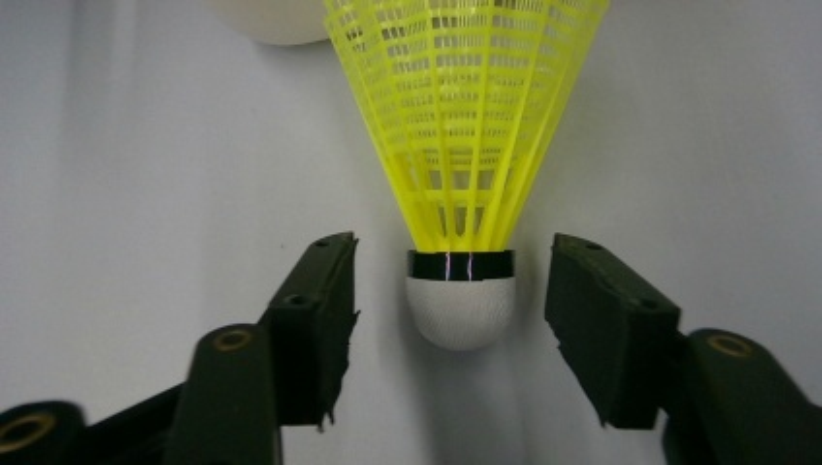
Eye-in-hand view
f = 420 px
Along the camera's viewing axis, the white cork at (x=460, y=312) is 3.7 in out.
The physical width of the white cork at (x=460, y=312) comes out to 0.9 in.
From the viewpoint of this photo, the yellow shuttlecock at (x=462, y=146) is 3.5 in away.
